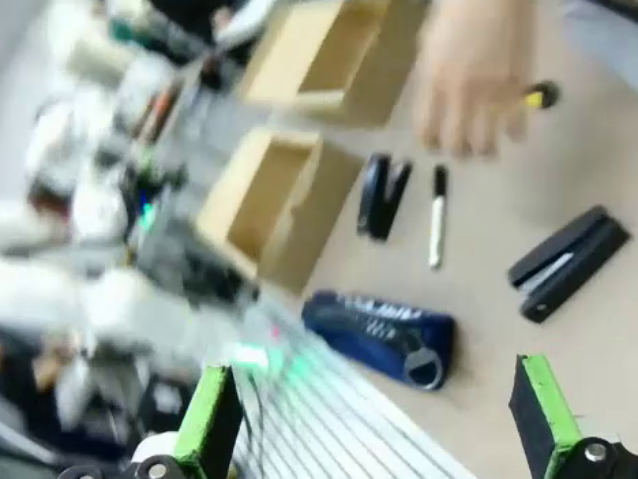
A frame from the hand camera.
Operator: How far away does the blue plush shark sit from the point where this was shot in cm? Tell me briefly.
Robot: I can't see the blue plush shark here.
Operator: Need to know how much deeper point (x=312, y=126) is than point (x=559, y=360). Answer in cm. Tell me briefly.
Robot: About 57.3 cm.
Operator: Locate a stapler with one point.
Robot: (x=571, y=264)
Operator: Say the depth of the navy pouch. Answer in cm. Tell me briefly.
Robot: The camera is 48.8 cm from the navy pouch.
